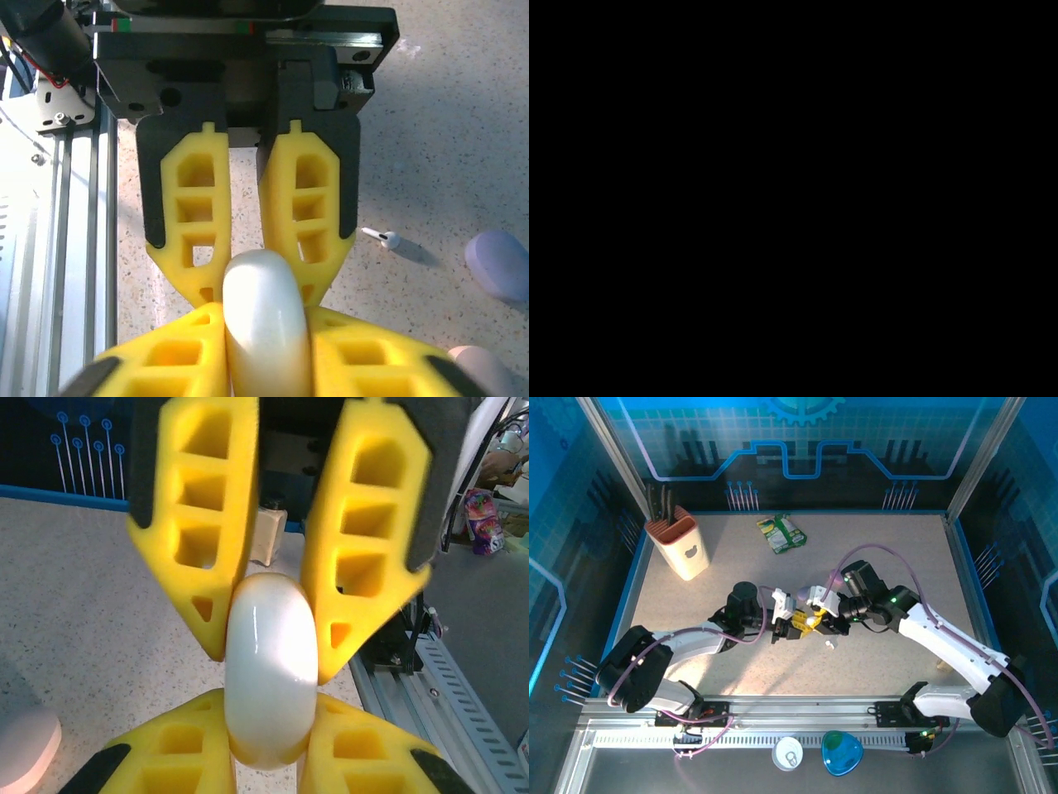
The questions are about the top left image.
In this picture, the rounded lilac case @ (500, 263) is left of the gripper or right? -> right
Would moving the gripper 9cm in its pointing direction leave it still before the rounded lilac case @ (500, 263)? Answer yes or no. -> yes
